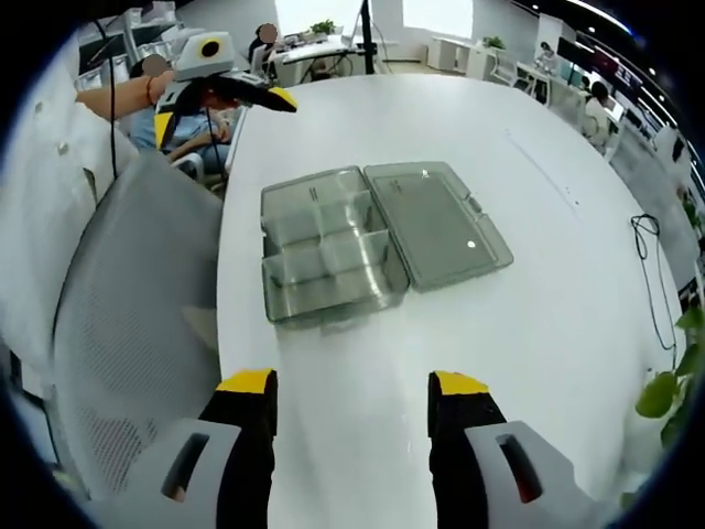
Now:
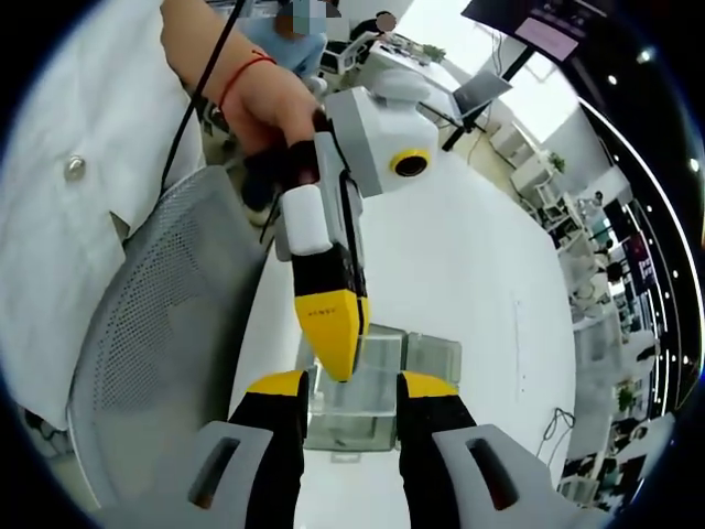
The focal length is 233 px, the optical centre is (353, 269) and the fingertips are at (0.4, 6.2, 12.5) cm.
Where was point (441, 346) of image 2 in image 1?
[423, 174]
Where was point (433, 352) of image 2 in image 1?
[415, 182]
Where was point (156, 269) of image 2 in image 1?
[121, 245]
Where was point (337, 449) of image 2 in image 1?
[328, 314]
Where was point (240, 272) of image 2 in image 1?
[207, 224]
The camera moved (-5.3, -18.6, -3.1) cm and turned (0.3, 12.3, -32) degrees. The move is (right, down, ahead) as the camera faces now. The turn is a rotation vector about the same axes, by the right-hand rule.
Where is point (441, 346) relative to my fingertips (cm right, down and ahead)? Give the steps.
Match in image 1: (423, 174)
Lens distortion: too large to triangulate
Depth ≈ 31.8 cm
Right of the camera ≈ 13.1 cm
Down from the camera ≈ 11.6 cm
From the fingertips = (right, down, depth) - fingertips = (13.1, 11.6, 31.8) - (0.4, 6.2, 12.5) = (12.7, 5.4, 19.3) cm
Between the fingers? no
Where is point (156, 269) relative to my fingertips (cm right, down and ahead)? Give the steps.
Match in image 1: (121, 245)
Lens distortion: too large to triangulate
Depth ≈ 14.1 cm
Right of the camera ≈ -16.1 cm
Down from the camera ≈ 0.0 cm
From the fingertips = (right, down, depth) - fingertips = (-16.1, 0.0, 14.1) - (0.4, 6.2, 12.5) = (-16.5, -6.2, 1.6) cm
Between the fingers? no
